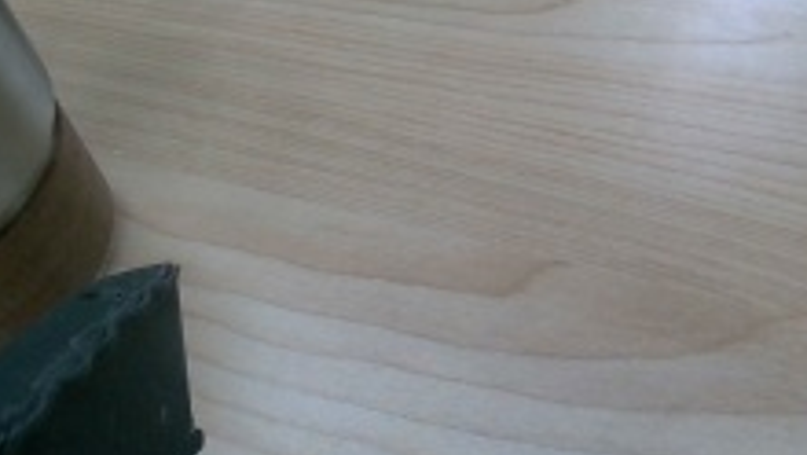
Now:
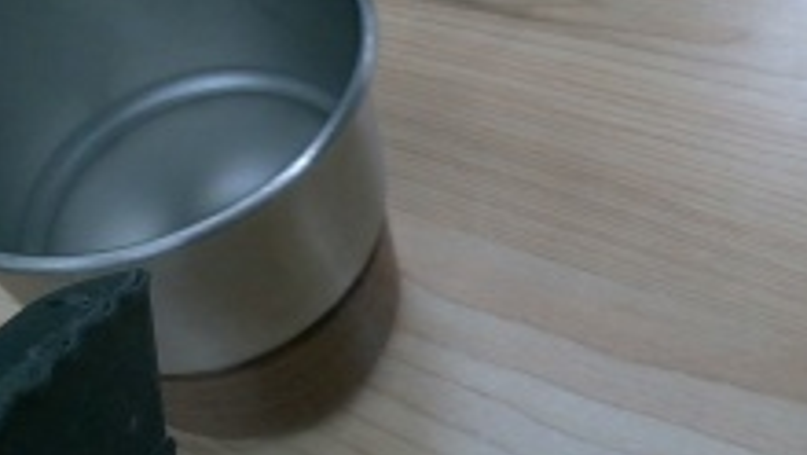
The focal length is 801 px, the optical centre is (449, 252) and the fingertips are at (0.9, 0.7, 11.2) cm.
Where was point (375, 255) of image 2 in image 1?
[52, 172]
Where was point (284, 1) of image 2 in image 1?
out of view
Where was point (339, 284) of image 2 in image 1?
out of view
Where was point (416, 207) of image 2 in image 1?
[144, 154]
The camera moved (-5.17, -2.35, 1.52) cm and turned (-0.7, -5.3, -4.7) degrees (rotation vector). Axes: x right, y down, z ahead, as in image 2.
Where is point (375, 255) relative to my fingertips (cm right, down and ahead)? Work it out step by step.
In image 1: (52, 172)
Lens distortion: small
Without the rotation = (52, 172) rotated by (0.7, 5.3, 4.7) degrees = (148, 137)
Shift in x = 148 - 375 = -227 px
Pixels from centre = 148 - 449 = -301 px
Depth = (focal length × move right - pixels from centre × move ahead) / shift = (801 × (-5.17) - (-301) × 1.52) / (-227) = (-4141.17 - (-457.52)) / (-227) = -3683.65 / (-227) = 16.2 cm
Right of the camera = (x - centre x) × depth / focal length = (375 - 449) × 16.2 / 801 = -1.5 cm
Down from the camera = (y - centre y) × depth / focal length = (255 - 252) × 16.2 / 801 = 0.1 cm
Offset = (right, down, depth) - fingertips = (-1.5, 0.1, 16.2) - (0.9, 0.7, 11.2) = (-2.4, -0.6, 5.0) cm
Between the fingers? no
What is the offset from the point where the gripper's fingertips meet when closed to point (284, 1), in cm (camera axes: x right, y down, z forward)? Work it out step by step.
In image 1: out of view, so can't triangulate
Depth ≈ 15.2 cm
Right of the camera = (x - centre x) × depth / focal length = (284 - 449) × 15.2 / 801 = -3.1 cm
Down from the camera = (y - centre y) × depth / focal length = (1 - 252) × 15.2 / 801 = -4.8 cm
Offset = (right, down, depth) - fingertips = (-3.1, -4.8, 15.2) - (0.9, 0.7, 11.2) = (-4.0, -5.5, 4.0) cm
Between the fingers? no
